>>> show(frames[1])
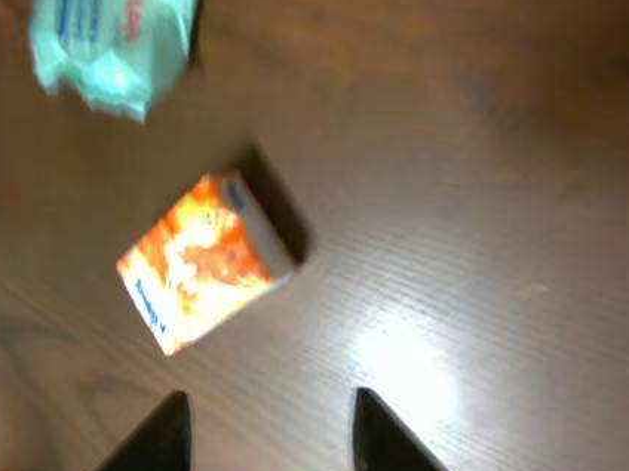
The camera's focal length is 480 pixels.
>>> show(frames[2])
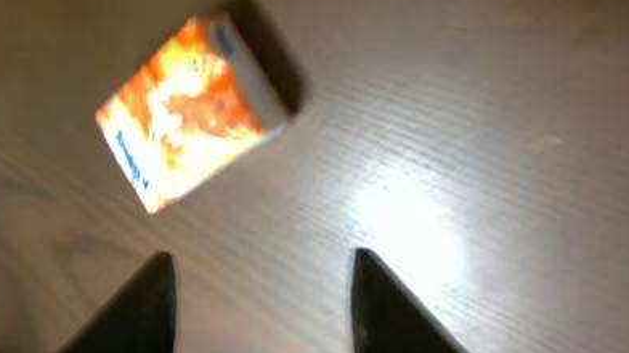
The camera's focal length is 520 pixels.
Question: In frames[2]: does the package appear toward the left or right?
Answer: Left

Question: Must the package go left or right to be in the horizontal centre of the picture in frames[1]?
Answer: Right

